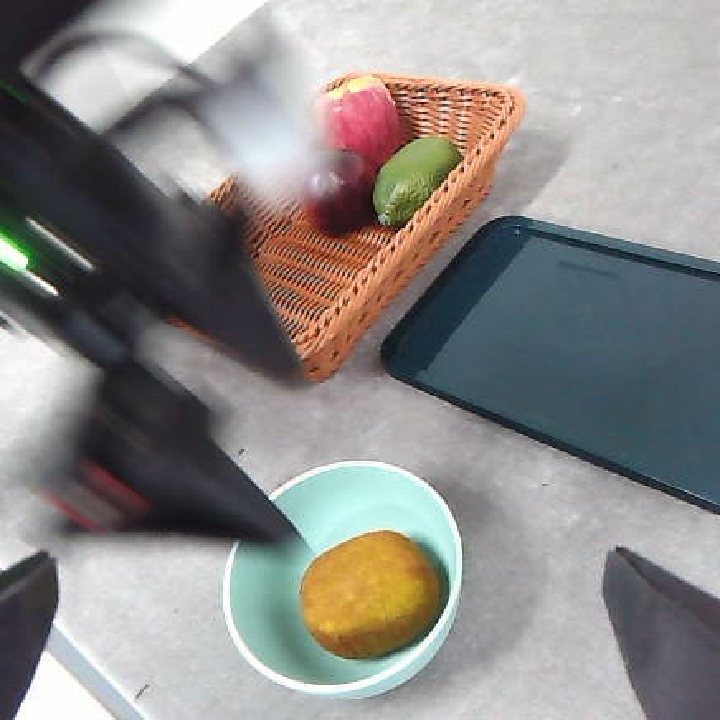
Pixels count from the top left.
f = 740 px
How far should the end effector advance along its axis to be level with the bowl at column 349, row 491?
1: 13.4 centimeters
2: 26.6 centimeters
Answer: 2
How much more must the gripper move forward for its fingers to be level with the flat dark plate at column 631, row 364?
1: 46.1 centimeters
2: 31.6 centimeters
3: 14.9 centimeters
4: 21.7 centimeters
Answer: 2
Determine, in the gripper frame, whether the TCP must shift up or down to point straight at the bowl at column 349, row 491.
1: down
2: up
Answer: 1
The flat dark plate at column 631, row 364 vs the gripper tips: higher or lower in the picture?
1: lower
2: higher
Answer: 2
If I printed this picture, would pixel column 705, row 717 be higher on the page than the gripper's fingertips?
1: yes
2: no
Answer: 2
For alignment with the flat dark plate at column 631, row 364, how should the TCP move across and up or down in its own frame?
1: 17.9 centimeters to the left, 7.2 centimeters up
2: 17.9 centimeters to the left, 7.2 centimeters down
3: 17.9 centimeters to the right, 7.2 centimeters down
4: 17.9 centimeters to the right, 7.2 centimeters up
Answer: 3
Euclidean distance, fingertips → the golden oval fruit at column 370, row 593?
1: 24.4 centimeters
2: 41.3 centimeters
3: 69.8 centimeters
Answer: 1
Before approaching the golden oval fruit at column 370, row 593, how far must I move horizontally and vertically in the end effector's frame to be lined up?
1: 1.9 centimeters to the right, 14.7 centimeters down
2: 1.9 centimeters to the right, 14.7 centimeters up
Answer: 1
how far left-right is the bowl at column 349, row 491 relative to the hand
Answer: 1.0 centimeters to the right.
